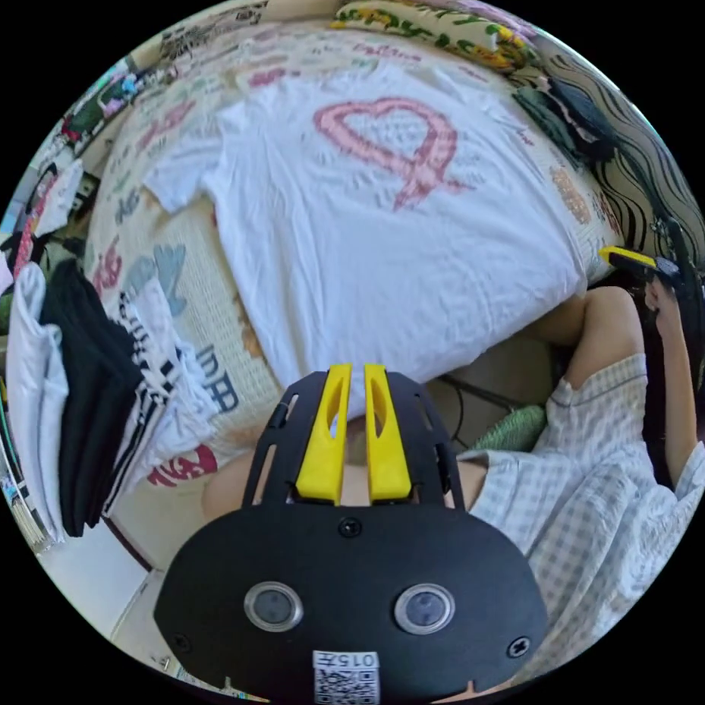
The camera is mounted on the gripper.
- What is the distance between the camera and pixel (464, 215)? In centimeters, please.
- 25.2cm.
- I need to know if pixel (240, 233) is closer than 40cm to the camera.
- Yep.
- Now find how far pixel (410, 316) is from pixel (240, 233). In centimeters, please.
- 25.4cm.
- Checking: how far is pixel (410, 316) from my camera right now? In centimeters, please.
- 25.6cm.
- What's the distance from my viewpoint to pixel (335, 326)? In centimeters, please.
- 25.2cm.
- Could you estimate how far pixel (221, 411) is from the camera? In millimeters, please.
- 248mm.
